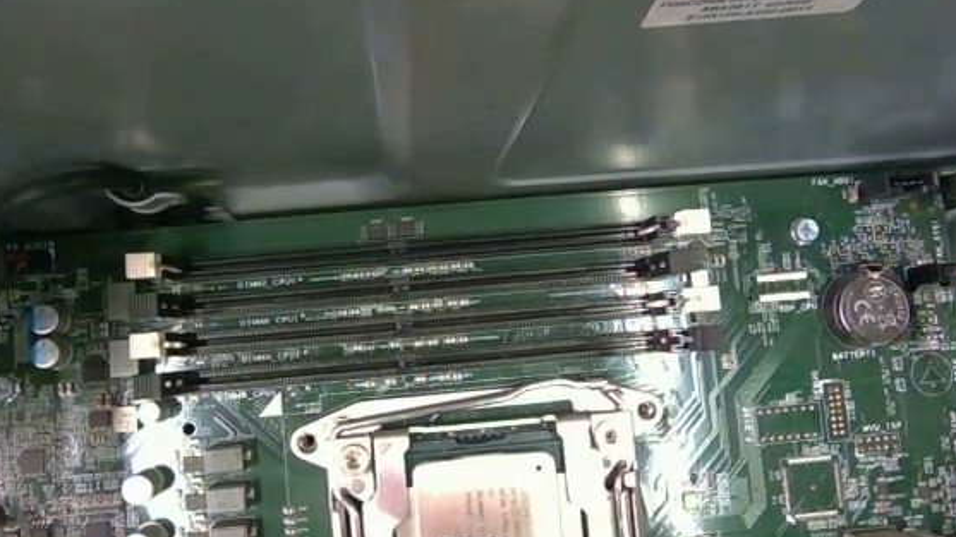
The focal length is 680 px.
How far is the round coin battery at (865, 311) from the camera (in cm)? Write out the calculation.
Physical size ≈ 2.3 cm
Edge pixels: (865, 265), (865, 347)
Size in pixels = 347 − 265 = 82 px
Depth = focal length × physical size ÷ size in pixels = 680 × 2.3 ÷ 82 = 19.1 cm
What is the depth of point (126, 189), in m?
0.16
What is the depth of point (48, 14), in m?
0.09
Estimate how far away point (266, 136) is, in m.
0.14
